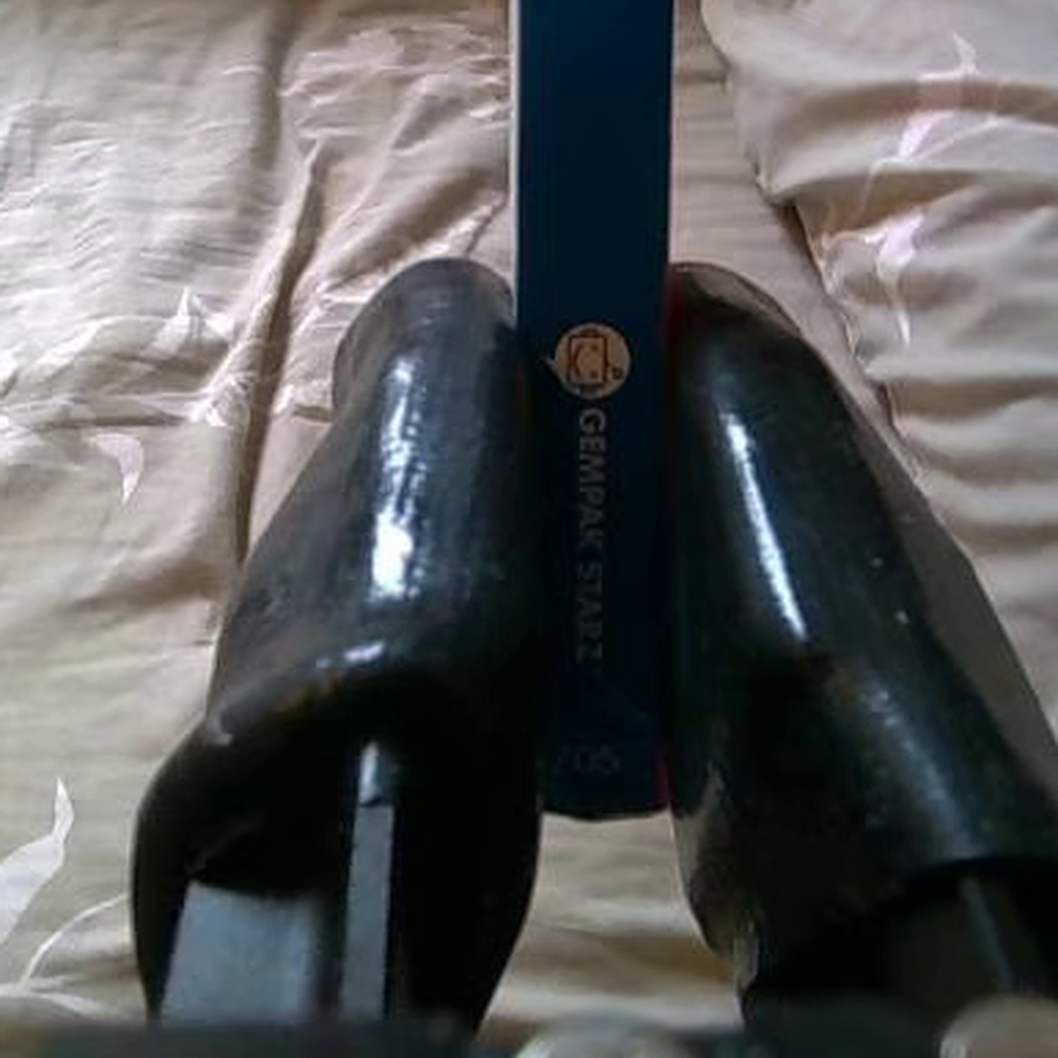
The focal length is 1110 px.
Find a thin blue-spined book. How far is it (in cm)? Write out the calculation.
Location: (594, 158)
Edge pixels: (515, 281), (663, 281)
Span in the image = 663 − 515 = 148 px
Physical span ≈ 1.0 cm
Depth = focal length × physical span / span in the image = 1110 × 1.0 / 148 = 7.5 cm
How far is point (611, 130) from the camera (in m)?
0.072
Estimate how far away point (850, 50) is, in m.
0.462
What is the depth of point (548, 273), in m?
0.074
